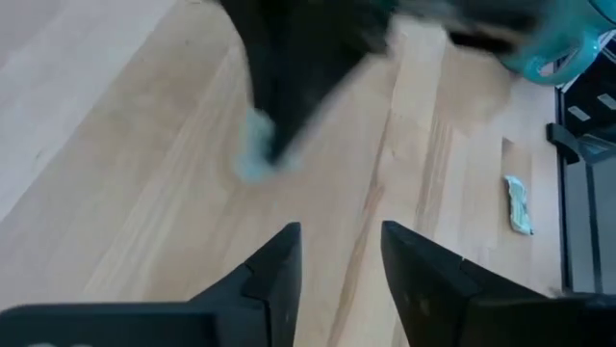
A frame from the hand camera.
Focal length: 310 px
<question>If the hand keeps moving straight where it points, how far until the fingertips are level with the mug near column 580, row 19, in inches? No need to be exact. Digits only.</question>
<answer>9</answer>
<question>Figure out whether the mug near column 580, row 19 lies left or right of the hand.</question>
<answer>right</answer>
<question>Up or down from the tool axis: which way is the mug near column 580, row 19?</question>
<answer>up</answer>
